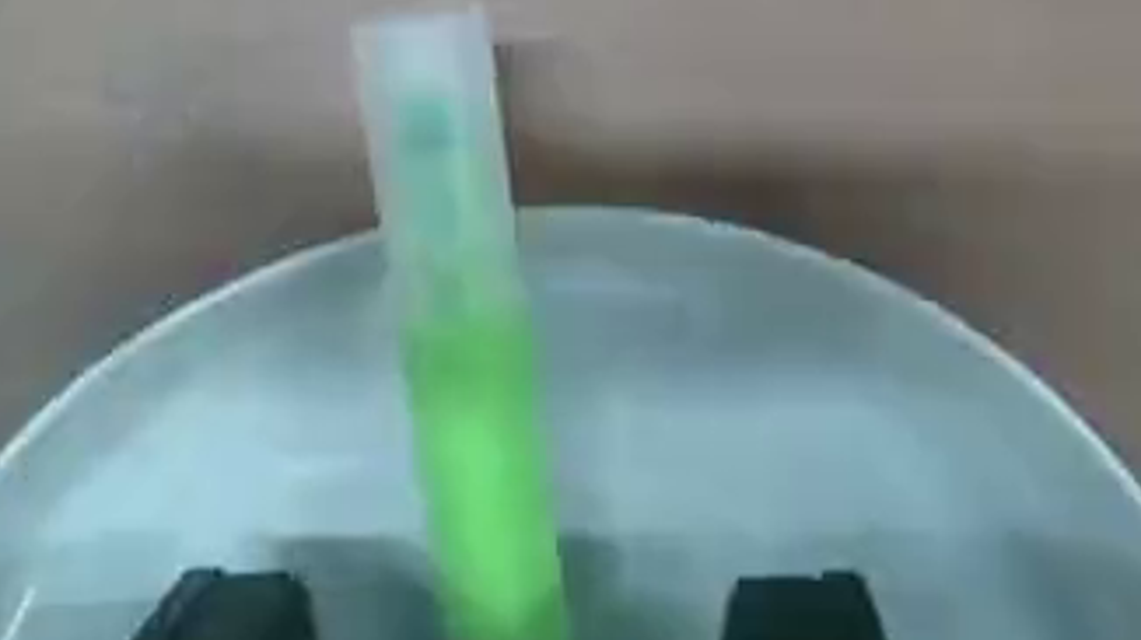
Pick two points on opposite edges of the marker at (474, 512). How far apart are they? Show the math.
Real span ≈ 1.5 cm
Edges: (429, 519), (554, 501)
Span in the image = √((554 − 429)² + (519 − 501)²) = 126 px
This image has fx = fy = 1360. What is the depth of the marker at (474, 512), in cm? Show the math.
Distance from the camera = focal length × real span / span in the image = 1360 × 1.5 / 126 = 16.2 cm
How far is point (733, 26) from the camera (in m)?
0.187
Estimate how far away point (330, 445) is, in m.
0.178
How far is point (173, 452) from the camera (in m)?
0.174
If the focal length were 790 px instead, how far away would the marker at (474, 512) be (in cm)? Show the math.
Distance from the camera = focal length × real span / span in the image = 790 × 1.5 / 126 = 9.4 cm
